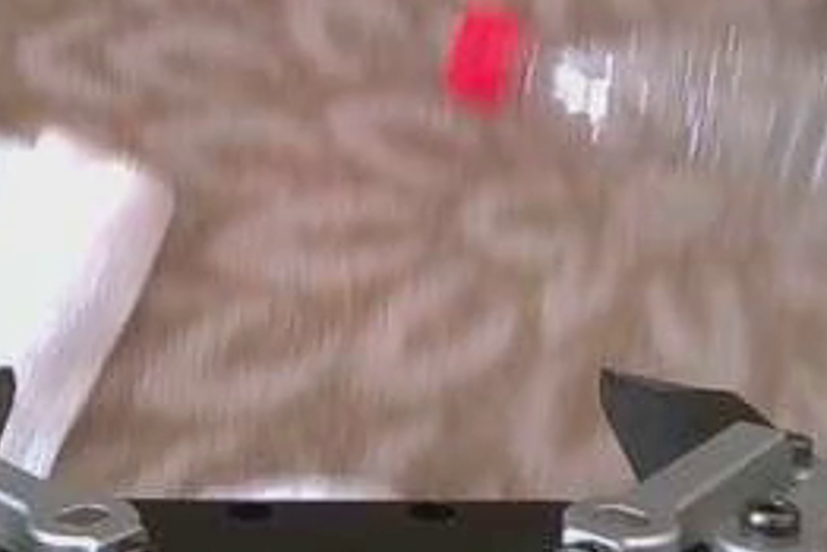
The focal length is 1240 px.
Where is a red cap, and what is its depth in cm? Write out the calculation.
Location: (493, 39)
Endpoints: (467, 106), (505, 10)
Size in the image = √((505 - 467)² + (106 - 10)²) = 103 px
True size ≈ 3.2 cm
Depth = focal length × true size / size in the image = 1240 × 3.2 / 103 = 38.5 cm
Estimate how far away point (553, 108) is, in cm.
42.0
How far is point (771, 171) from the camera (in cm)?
39.5
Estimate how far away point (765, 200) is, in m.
0.39
